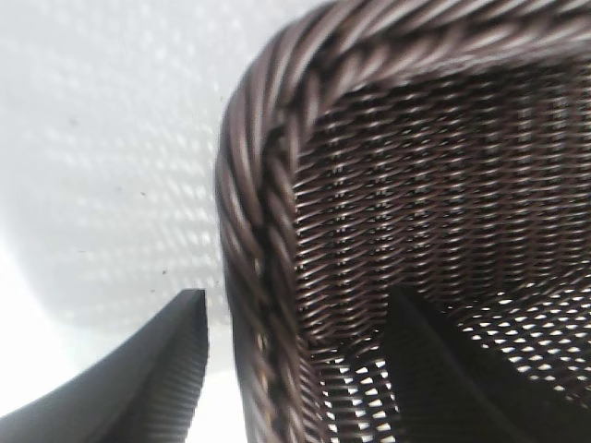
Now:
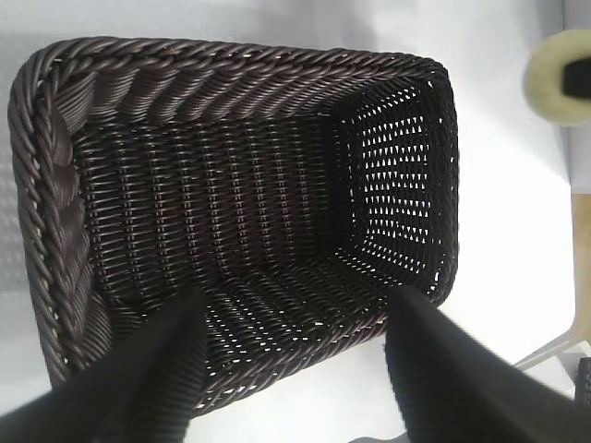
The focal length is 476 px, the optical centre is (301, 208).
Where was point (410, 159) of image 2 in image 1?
out of view
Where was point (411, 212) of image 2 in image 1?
out of view
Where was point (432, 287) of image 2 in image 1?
out of view
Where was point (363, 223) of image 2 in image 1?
out of view
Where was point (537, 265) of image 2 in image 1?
out of view
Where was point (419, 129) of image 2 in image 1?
out of view
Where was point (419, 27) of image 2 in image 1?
out of view
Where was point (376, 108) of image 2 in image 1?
out of view
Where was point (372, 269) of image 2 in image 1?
out of view
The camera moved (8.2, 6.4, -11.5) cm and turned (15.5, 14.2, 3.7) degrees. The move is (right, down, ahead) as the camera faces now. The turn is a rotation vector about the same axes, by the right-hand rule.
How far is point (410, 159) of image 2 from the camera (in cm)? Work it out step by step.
Match in image 1: out of view, so can't triangulate
Depth ≈ 37.6 cm
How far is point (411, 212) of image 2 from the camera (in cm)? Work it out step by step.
Match in image 1: out of view, so can't triangulate
Depth ≈ 38.4 cm
